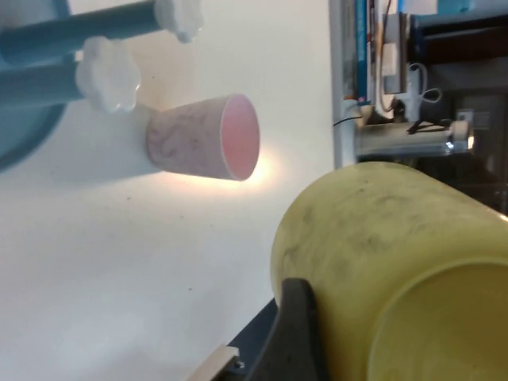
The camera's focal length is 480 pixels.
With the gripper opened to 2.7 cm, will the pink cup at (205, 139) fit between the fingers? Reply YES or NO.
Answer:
NO
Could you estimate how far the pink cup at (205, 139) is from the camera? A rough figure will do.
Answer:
roughly 39 cm
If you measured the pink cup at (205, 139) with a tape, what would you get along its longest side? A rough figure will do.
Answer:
roughly 10 cm
